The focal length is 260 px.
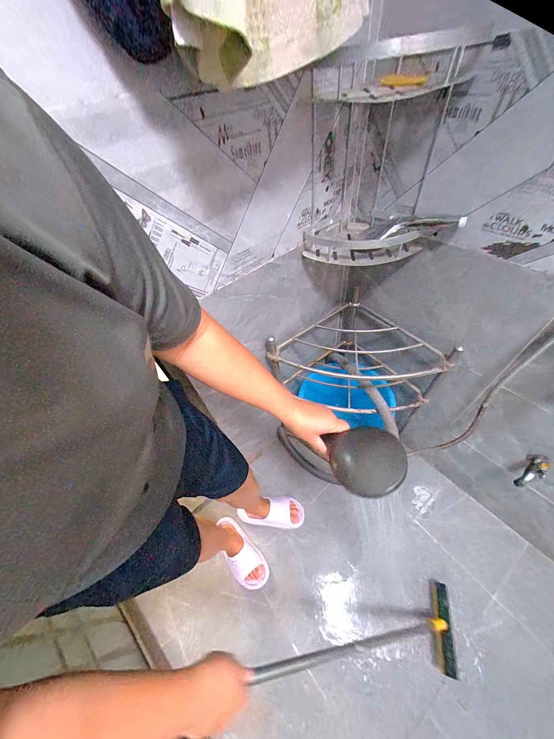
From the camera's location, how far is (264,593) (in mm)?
931

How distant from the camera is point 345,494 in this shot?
1085mm

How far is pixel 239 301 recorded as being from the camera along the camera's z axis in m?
0.637

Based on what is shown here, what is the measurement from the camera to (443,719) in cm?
74.8

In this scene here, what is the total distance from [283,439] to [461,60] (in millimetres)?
1152

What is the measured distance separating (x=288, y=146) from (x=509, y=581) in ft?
4.804

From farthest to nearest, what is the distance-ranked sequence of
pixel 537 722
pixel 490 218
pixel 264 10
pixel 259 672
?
pixel 537 722, pixel 490 218, pixel 259 672, pixel 264 10

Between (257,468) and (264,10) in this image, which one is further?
(257,468)

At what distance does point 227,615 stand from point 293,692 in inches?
11.12

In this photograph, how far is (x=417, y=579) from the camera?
0.905 metres

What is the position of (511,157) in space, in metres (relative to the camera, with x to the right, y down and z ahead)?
(0.417, -0.377, 0.454)

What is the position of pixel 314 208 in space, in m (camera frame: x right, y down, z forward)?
(0.094, -0.408, 0.646)

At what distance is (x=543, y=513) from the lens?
32.95 inches

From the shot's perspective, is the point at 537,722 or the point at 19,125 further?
the point at 537,722

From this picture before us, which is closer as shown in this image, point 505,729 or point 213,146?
point 213,146

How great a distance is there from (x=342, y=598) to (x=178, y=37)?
134.0 cm

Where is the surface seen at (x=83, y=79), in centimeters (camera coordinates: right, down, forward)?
(-22.8, -34.1, 30.1)

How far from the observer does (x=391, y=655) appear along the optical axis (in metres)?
0.812

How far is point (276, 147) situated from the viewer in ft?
1.595

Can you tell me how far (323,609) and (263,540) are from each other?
0.295 m

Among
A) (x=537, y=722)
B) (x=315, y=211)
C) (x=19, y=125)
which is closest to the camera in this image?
(x=19, y=125)

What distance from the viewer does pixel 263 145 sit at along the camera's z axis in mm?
473

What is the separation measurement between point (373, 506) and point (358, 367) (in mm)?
592
